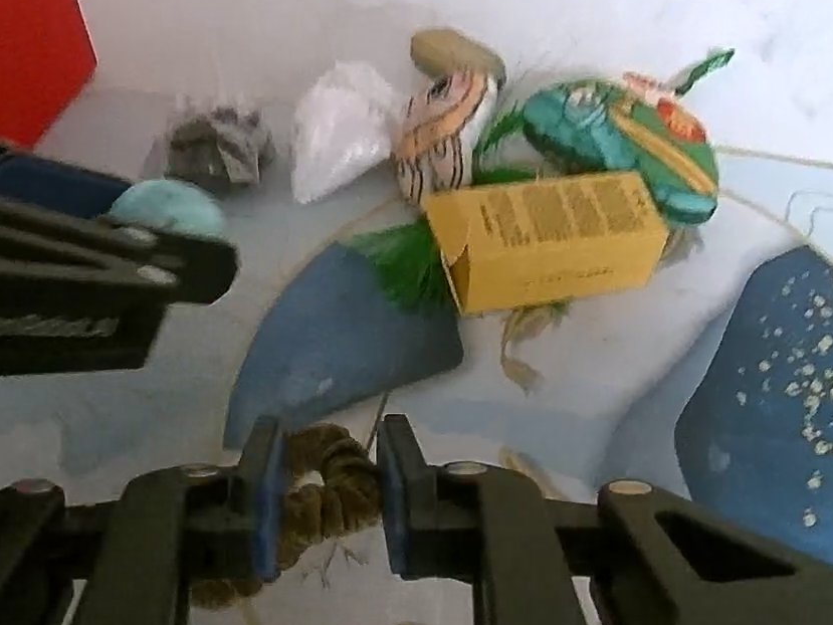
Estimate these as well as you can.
The depth of the small yellow carton is 23.2 centimetres.
The physical width of the small yellow carton comes out to 4.2 centimetres.
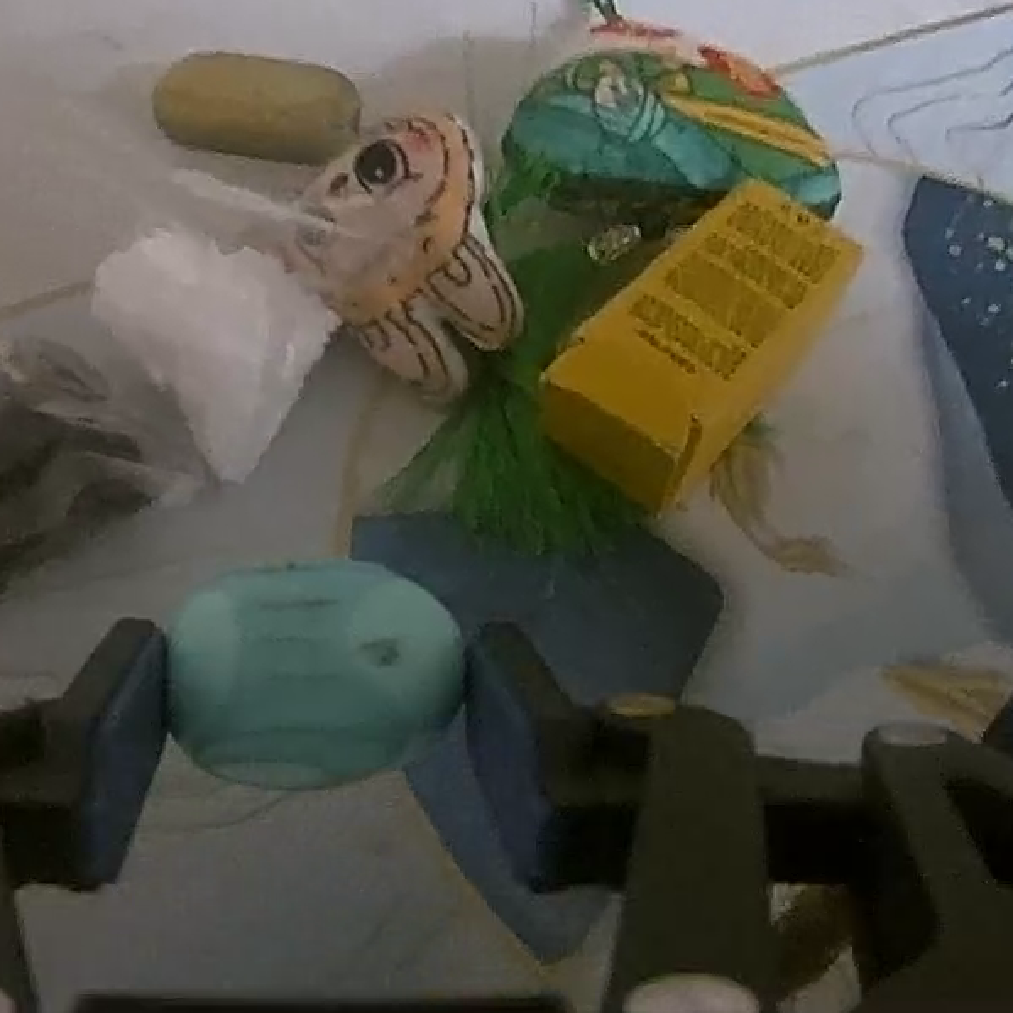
The depth of the cardboard box seen at [675, 366] is 22.5 centimetres.
The physical width of the cardboard box seen at [675, 366] comes out to 3.4 centimetres.
